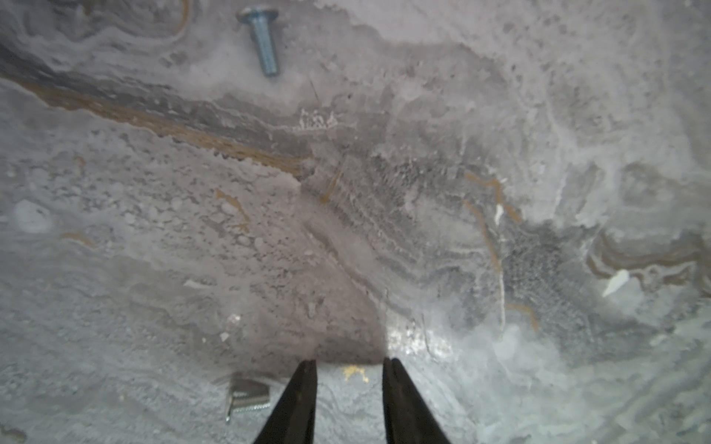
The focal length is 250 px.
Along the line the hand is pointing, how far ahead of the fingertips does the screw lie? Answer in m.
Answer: 0.028 metres.
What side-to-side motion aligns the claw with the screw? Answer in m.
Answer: 0.026 metres to the left.
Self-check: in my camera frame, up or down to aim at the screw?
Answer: Up.
